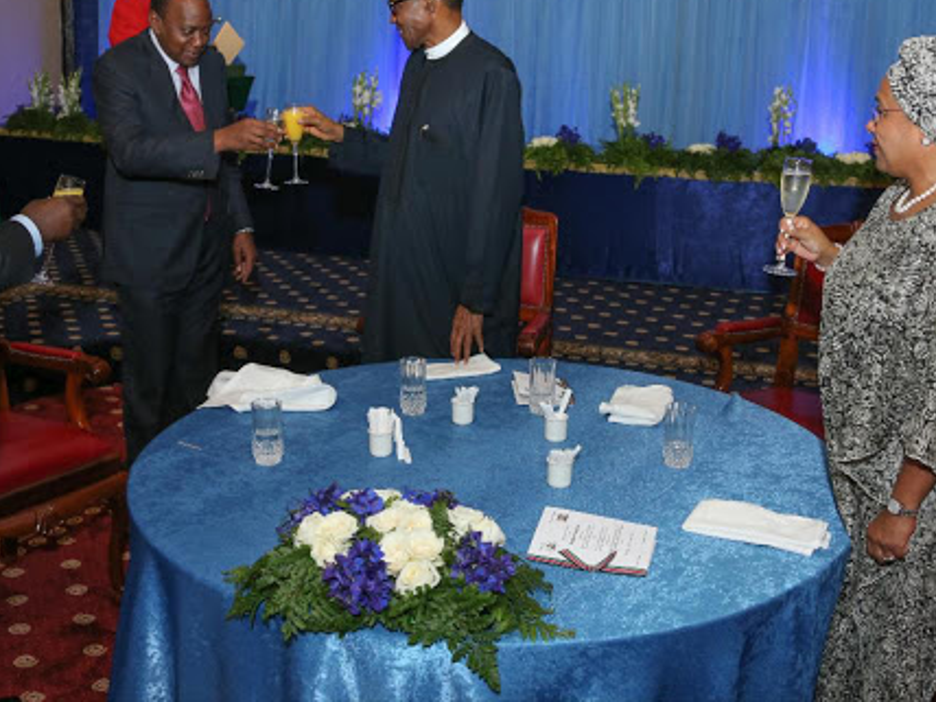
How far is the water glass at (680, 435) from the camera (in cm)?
223.8
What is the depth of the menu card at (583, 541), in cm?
188.0
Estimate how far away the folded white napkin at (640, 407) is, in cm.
252.5
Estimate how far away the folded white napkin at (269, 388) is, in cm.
254.3
